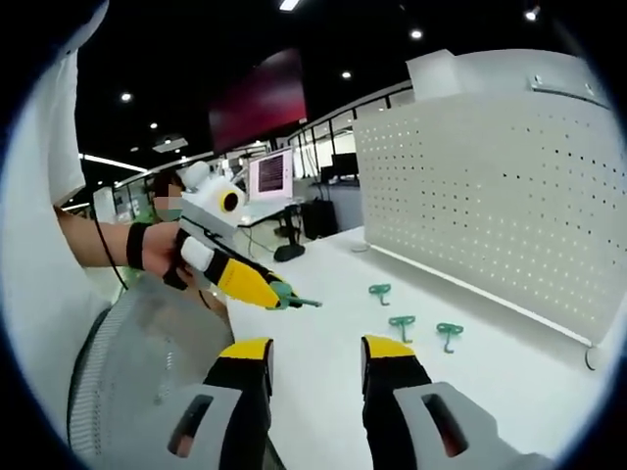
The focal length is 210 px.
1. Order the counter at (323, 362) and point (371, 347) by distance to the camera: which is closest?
point (371, 347)
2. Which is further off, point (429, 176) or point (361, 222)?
point (361, 222)
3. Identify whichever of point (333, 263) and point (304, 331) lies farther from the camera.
point (333, 263)
